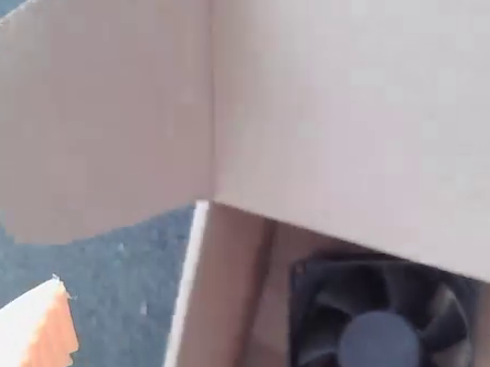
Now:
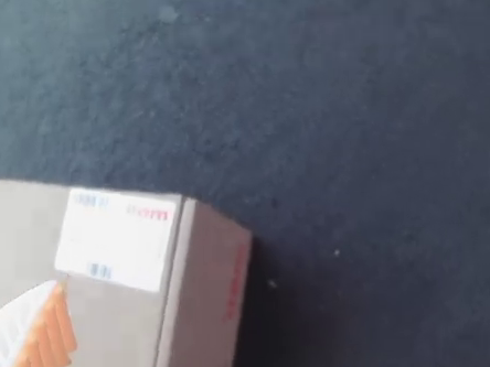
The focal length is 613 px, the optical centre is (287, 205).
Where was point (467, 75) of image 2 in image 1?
out of view
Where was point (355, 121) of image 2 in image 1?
out of view
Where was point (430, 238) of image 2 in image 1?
out of view
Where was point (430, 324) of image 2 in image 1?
out of view
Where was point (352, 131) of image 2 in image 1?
out of view
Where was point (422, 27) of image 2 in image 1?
out of view
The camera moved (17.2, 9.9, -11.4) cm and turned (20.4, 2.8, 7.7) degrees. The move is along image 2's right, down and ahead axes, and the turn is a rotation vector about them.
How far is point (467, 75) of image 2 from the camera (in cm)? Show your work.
Same point in image 1: out of view, so can't triangulate
Estimated depth ≈ 36.2 cm
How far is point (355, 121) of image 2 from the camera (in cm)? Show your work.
Same point in image 1: out of view, so can't triangulate
Estimated depth ≈ 37.6 cm
